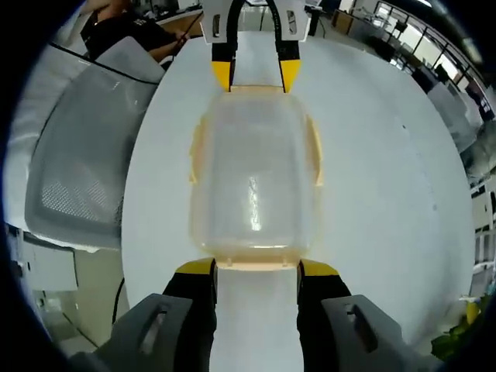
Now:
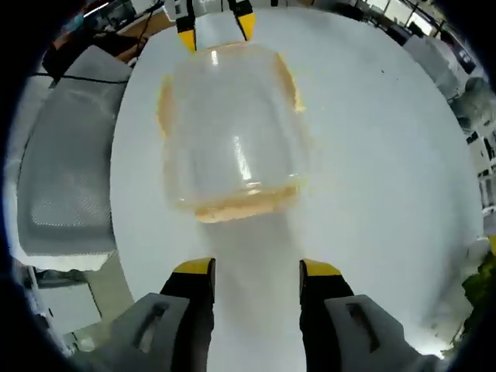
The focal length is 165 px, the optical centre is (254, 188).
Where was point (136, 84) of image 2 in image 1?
[166, 90]
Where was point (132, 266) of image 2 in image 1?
[133, 268]
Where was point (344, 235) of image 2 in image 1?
hidden
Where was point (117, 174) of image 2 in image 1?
[134, 180]
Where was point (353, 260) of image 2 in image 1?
hidden
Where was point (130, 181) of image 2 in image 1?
[147, 192]
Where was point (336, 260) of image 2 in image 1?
hidden
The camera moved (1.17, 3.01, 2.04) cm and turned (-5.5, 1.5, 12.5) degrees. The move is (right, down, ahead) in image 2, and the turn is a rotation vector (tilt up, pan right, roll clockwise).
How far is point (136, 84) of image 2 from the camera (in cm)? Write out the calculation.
Match in image 1: (166, 90)
Lens distortion: too large to triangulate
Depth ≈ 22.9 cm
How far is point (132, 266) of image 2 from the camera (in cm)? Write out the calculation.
Match in image 1: (133, 268)
Lens distortion: too large to triangulate
Depth ≈ 15.5 cm
